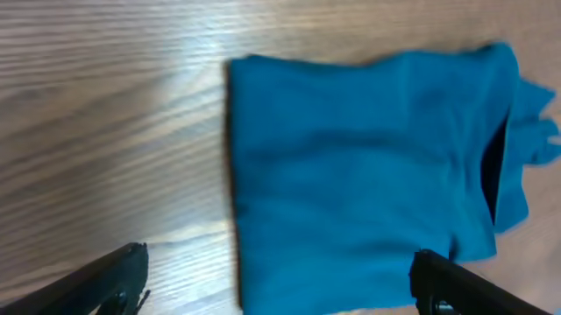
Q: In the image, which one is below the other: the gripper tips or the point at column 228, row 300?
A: The point at column 228, row 300.
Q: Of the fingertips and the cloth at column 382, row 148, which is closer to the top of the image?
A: The cloth at column 382, row 148.
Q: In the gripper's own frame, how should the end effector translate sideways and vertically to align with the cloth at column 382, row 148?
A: Right 8.8 centimetres; down 2.9 centimetres.
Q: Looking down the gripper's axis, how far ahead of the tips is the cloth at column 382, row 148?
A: ~15.6 centimetres.
